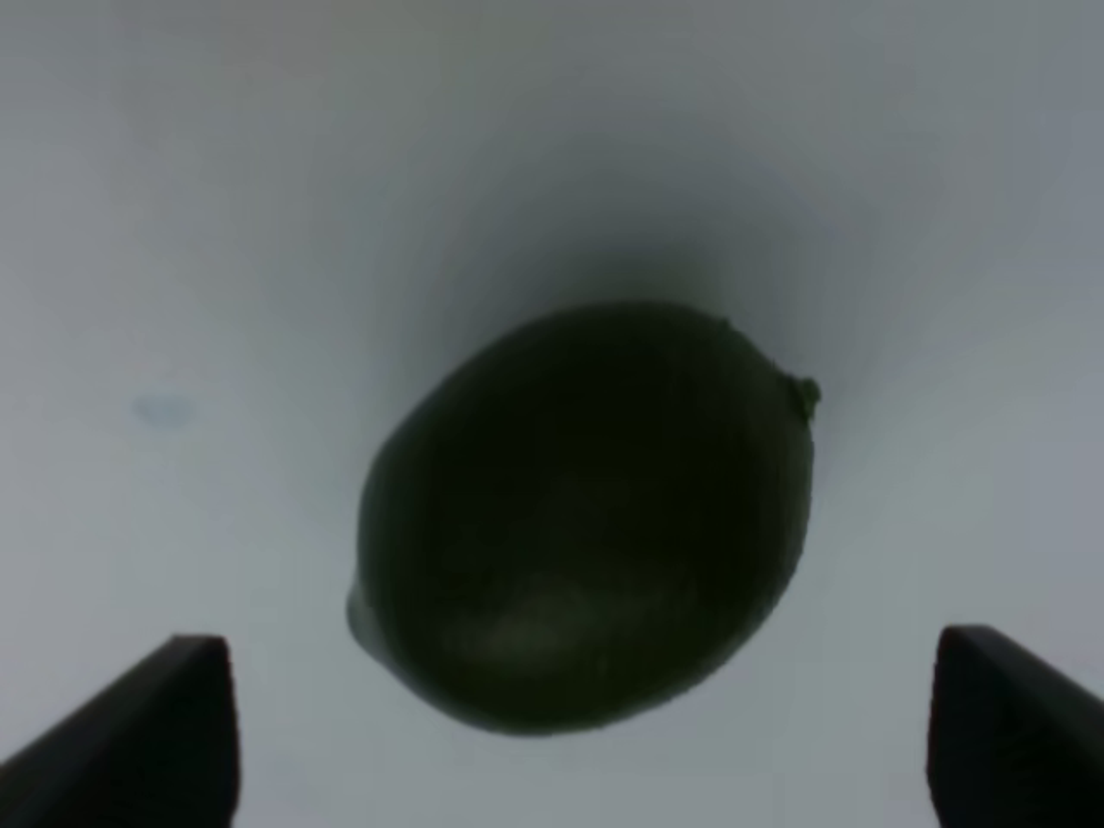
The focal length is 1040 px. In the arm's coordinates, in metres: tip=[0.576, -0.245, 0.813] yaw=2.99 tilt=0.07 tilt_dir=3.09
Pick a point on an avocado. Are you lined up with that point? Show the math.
Avocado: pixel (585, 513)
Going straight down, the gripper lands at: (571, 588)
Gap right in the image ≈ 0.003 m
Gap up in the image ≈ 0.010 m
Image right, in the arm's axes = (cos(yaw), sin(yaw)) = (cos(2.99), sin(2.99)) = (-0.989, 0.151)
Image up, in the arm's axes = (-sin(yaw), cos(yaw)) = (-0.151, -0.989)
Move = gap right × image right + gap up × image up = 0.003 × (-0.989, 0.151) + 0.010 × (-0.151, -0.989) = (-0.004, -0.009) m
New position = tip + move = (0.576, -0.245) + (-0.004, -0.009) = (0.572, -0.254) m
Length of the move = √((-0.004)² + (-0.009)²) = 0.010 m
Lined up (within 0.02 m)? 0.010 < 0.02, so yes
